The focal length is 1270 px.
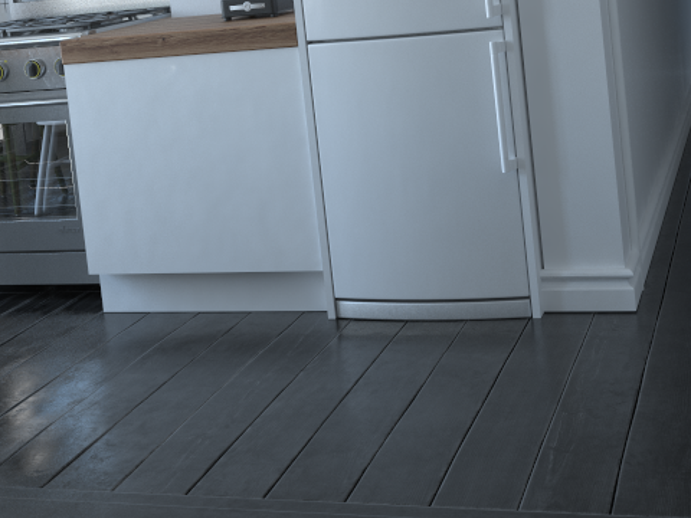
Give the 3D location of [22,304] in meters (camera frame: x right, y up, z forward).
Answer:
(-1.08, -0.15, 4.35)

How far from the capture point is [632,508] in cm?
250

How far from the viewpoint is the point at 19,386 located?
3.55 metres

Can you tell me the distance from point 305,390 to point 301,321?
1.88 ft

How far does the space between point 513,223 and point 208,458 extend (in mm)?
1118

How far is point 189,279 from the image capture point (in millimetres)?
4017

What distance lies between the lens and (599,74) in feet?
11.3

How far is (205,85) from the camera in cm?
375

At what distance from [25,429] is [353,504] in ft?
3.26

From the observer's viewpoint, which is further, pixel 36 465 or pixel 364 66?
pixel 364 66

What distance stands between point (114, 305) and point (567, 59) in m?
1.65

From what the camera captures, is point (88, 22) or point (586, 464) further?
point (88, 22)

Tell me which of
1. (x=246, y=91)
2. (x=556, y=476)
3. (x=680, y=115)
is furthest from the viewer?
(x=680, y=115)

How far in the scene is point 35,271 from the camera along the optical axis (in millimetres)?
4322

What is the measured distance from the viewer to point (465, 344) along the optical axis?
3.48m

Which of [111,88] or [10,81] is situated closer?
[111,88]

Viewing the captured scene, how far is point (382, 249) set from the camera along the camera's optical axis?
369cm

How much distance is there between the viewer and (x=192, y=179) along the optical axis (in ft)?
12.6

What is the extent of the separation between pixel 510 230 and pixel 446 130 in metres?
0.33

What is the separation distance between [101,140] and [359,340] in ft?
3.36

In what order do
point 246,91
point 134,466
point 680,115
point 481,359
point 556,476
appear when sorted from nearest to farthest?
point 556,476 → point 134,466 → point 481,359 → point 246,91 → point 680,115

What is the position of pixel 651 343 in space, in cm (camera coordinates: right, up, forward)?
(78, -21, 336)

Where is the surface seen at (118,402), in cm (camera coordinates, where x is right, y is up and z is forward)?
(-57, -35, 333)
